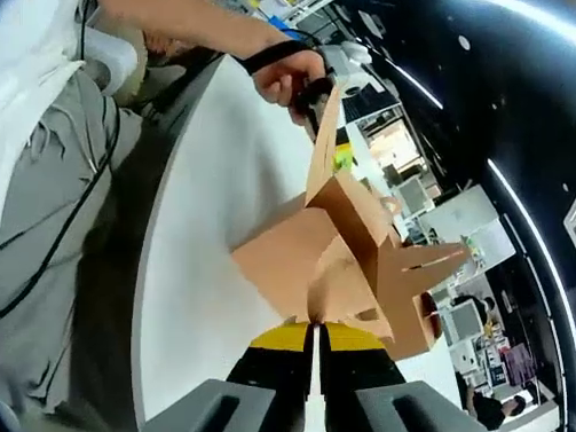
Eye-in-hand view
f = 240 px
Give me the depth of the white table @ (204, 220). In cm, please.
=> 19.2 cm.
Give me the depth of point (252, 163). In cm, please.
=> 29.2 cm.
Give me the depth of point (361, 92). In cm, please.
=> 78.8 cm.
